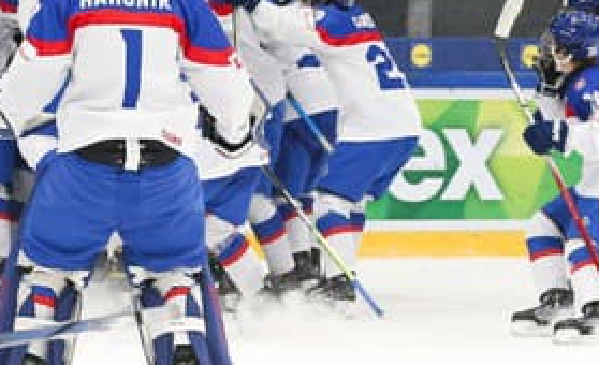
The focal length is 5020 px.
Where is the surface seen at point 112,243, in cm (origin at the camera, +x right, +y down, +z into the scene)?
(-76, 25, 2052)

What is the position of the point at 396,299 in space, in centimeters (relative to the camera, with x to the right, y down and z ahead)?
(38, 46, 1977)

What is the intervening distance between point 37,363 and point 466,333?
4682mm

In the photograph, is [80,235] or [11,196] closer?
[80,235]

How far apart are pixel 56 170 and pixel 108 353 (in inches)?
132

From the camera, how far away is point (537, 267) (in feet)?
57.4

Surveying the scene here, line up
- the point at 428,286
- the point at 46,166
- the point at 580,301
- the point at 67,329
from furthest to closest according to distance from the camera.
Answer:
1. the point at 428,286
2. the point at 580,301
3. the point at 46,166
4. the point at 67,329

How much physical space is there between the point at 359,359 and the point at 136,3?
3.40m

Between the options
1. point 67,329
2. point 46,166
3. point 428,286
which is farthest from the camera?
point 428,286

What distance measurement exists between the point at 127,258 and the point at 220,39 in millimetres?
630

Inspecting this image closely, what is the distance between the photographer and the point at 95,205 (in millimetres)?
12719

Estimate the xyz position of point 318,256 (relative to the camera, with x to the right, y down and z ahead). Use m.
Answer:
(0.08, 0.29, 19.76)

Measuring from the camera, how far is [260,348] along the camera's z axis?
16.6m

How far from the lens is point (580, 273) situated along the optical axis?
1684 cm

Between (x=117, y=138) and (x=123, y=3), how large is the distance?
0.36 metres

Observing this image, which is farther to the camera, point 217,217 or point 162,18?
point 217,217

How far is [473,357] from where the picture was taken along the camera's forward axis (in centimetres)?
1613

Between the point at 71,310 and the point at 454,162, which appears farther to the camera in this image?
the point at 454,162

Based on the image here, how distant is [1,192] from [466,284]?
279 cm

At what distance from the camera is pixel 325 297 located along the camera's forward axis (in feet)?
62.4

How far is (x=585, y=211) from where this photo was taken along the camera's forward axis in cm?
1725

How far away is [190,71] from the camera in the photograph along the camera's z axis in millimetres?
13081

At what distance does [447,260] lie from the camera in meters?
22.2
